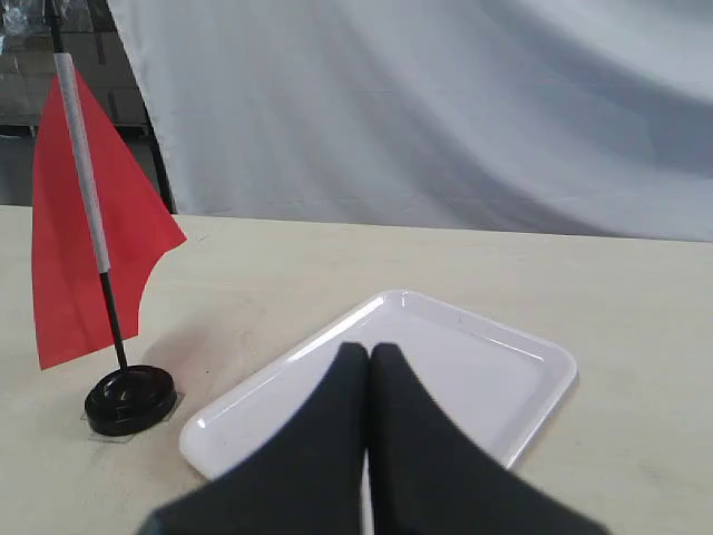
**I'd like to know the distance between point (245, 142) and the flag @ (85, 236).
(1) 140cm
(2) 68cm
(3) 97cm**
3

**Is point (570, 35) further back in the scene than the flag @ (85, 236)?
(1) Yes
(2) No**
1

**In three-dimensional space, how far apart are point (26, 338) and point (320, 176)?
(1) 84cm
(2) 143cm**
1

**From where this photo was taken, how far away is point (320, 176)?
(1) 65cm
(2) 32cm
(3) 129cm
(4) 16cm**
3

